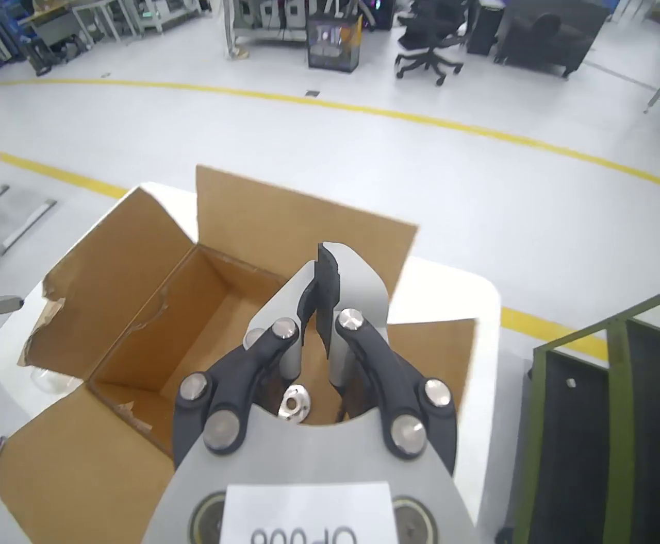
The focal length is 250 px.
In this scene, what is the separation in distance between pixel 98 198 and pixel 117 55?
3.065 m

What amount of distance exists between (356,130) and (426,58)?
1200mm

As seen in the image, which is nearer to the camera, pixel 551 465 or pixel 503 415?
pixel 551 465

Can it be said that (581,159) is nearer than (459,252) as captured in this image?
No

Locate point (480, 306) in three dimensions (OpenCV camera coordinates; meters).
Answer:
(0.312, 0.085, 0.472)

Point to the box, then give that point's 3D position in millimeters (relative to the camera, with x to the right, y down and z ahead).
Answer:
(154,319), at (-247, 83, 359)

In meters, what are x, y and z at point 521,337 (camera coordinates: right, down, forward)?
(0.900, 0.335, 1.053)

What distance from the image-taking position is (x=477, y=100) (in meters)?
2.110

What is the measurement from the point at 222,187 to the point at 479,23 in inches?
140.54

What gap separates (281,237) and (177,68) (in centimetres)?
356.7

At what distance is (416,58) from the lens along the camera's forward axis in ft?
7.358

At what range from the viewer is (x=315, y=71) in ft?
8.119

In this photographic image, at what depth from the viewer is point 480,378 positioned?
1.328 ft

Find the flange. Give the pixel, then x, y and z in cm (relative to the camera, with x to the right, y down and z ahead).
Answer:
(293, 403), at (-4.5, 22.6, 39.2)

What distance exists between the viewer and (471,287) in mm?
493

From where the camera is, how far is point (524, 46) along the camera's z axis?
2.229m

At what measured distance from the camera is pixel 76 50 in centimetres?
317.0

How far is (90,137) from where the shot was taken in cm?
202.8

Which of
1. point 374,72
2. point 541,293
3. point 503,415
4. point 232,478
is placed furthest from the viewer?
point 374,72
